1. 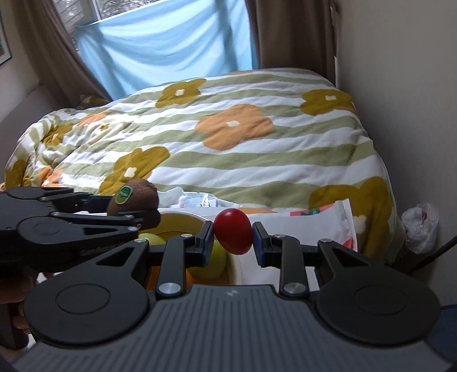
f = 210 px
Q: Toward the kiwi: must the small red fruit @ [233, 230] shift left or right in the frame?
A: Left
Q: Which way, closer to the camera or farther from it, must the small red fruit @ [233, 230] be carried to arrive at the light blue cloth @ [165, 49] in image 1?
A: Farther
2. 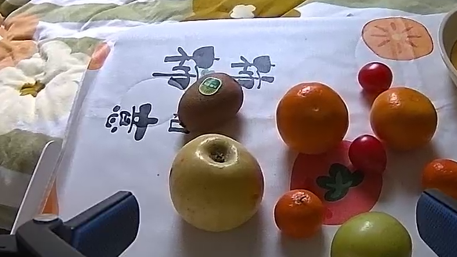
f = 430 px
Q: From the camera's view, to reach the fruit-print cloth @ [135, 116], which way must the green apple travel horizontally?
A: Left
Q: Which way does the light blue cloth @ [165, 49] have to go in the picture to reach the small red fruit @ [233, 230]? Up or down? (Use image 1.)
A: Down
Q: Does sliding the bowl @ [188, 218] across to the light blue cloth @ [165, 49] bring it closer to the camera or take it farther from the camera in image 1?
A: Farther
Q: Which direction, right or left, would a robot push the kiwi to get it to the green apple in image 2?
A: Right
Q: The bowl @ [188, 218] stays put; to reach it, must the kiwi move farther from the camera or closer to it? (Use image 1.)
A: Farther
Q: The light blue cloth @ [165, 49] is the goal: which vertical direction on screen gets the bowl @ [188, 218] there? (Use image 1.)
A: Up
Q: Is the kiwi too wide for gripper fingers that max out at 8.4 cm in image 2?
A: No
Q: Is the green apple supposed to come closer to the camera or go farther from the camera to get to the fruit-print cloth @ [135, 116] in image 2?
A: Farther
